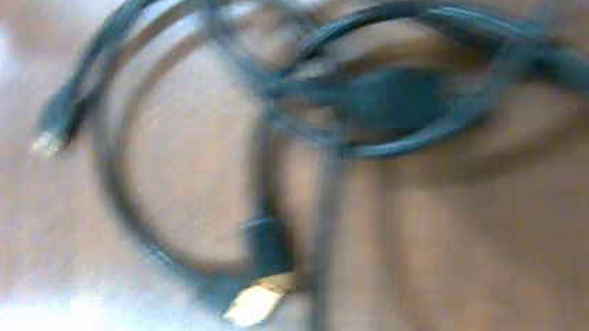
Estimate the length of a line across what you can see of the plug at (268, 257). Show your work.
Actual size ≈ 4.1 cm
Opposite edges: (254, 325), (277, 219)
Size in the image = sqrt((277 - 254)^2 + (325 - 219)^2) = 108 px
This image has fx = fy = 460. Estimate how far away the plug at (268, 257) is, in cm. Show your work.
Distance = focal length * actual size / size in the image = 460 * 4.1 / 108 = 17.5 cm
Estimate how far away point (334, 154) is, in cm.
16.3
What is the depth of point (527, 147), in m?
0.141
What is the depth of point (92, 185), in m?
0.209
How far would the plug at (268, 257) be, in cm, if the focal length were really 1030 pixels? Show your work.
Distance = focal length * actual size / size in the image = 1030 * 4.1 / 108 = 39.1 cm
